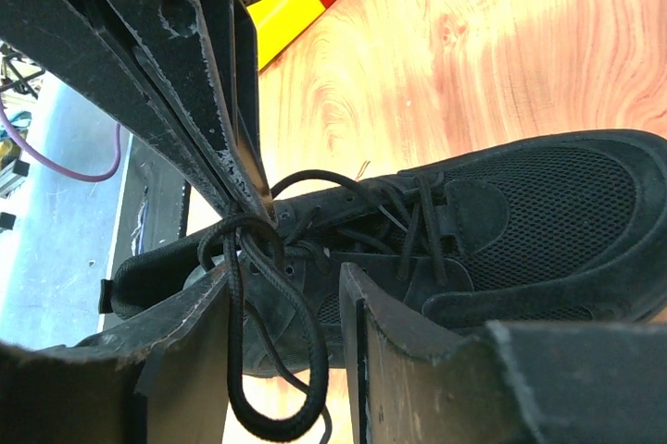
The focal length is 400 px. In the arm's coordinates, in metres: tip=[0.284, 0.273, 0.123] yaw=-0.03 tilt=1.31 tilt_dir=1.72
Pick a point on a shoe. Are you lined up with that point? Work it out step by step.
Shoe: at (540, 228)
Where the gripper would land if it went straight down: (290, 267)
Offset right in the picture ≈ 0.081 m
Offset up in the picture ≈ 0.010 m
Picture right, in the arm's axes = (cos(yaw), sin(yaw)) = (cos(-0.03), sin(-0.03)) = (1.000, -0.030)
Picture up, in the arm's axes = (-sin(yaw), cos(yaw)) = (0.030, 1.000)
Move = offset right × picture right + offset up × picture up = 0.081 × (1.000, -0.030) + 0.010 × (0.030, 1.000) = (0.081, 0.008) m
Goal = tip + move = (0.284, 0.273) + (0.081, 0.008) = (0.365, 0.281) m
Length of the move = √(0.081² + 0.008²) = 0.081 m
Lined up (within 0.02 m)? 0.081 ≥ 0.02, so no
